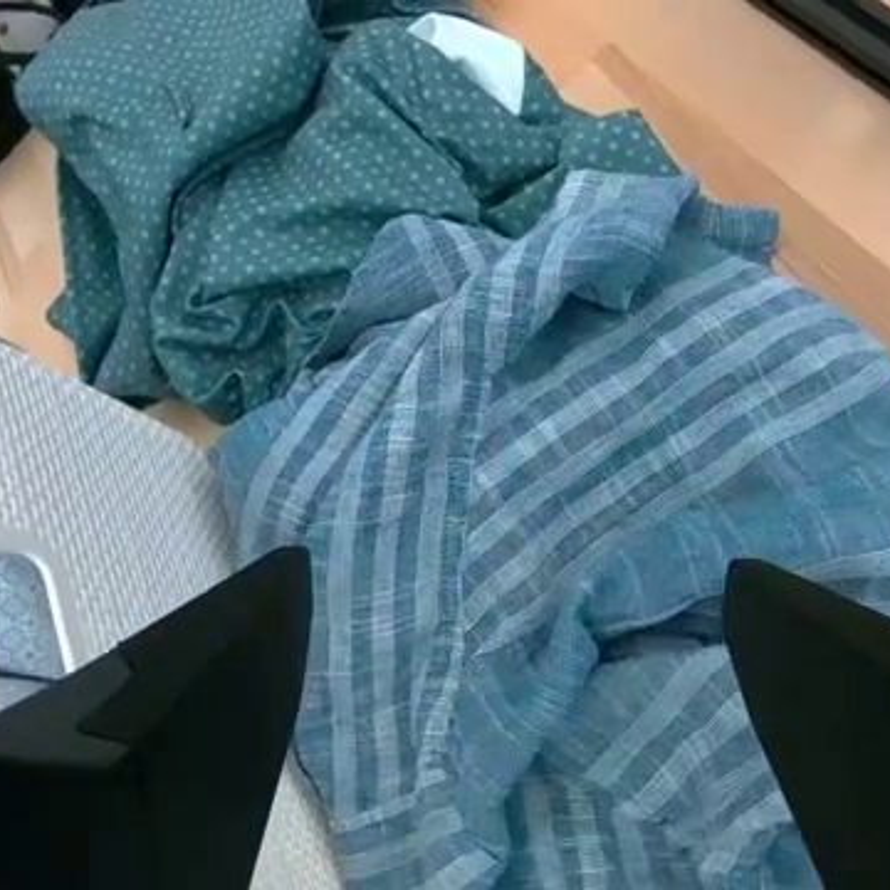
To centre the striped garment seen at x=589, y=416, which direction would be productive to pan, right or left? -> right
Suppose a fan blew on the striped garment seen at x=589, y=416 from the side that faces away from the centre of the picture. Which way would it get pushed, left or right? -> left
